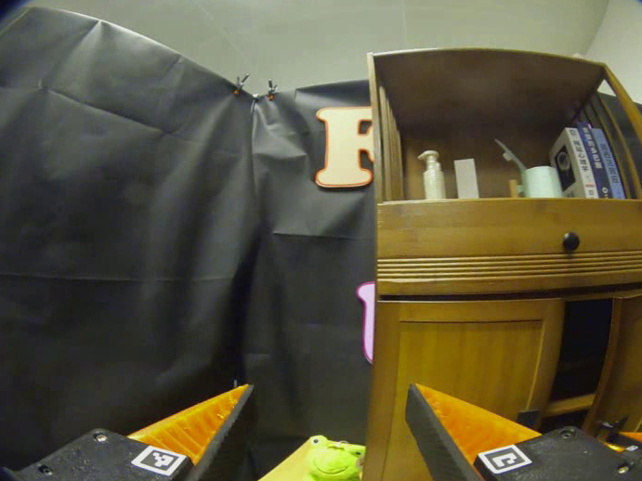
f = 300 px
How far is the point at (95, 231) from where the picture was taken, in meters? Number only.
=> 0.412
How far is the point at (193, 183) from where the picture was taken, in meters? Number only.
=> 0.639
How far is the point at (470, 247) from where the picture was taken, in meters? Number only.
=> 0.357
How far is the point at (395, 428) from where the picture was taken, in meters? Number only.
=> 0.364
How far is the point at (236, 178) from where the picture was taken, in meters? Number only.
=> 0.776
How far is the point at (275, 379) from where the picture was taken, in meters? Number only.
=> 0.706
